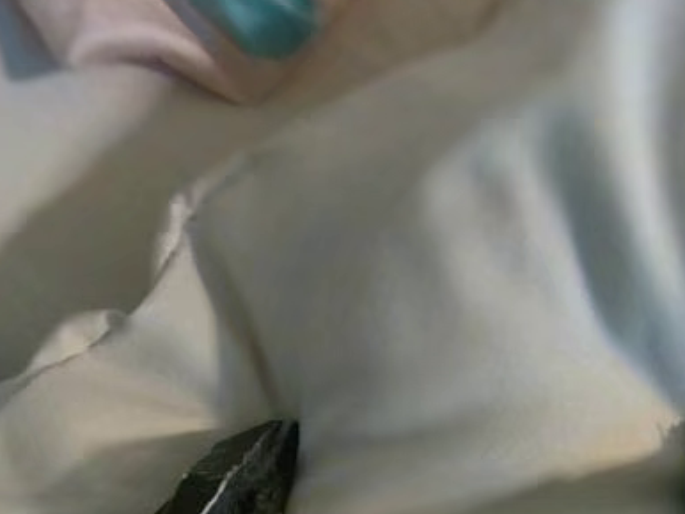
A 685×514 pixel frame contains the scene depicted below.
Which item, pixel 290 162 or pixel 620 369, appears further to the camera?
pixel 290 162

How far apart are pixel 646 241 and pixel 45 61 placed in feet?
0.489

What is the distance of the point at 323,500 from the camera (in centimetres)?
9.7

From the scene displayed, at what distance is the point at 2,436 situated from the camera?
0.335 feet

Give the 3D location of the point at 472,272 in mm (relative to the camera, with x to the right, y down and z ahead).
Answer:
(18, 2, 99)

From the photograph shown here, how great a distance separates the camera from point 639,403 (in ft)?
0.317

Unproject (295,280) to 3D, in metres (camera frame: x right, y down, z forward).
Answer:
(-0.007, 0.004, 0.115)

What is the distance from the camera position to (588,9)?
11.4cm

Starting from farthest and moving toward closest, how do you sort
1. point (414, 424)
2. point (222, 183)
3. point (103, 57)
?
point (103, 57)
point (222, 183)
point (414, 424)

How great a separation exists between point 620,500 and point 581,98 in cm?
5.7

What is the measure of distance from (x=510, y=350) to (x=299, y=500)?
0.121ft

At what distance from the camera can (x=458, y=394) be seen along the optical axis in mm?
93

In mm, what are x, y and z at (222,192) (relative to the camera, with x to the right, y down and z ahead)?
(-23, -12, 139)

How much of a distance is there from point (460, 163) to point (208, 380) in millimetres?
53

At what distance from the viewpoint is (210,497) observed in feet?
0.269

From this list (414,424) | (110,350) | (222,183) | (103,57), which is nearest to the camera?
(414,424)

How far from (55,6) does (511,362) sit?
0.144 metres

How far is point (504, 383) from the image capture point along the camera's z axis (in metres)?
0.093

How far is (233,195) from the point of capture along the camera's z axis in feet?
0.447

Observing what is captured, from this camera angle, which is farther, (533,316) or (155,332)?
(155,332)

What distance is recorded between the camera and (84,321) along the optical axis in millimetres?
122

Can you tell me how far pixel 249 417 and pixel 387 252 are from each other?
1.39 inches

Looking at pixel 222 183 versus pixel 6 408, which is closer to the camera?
pixel 6 408
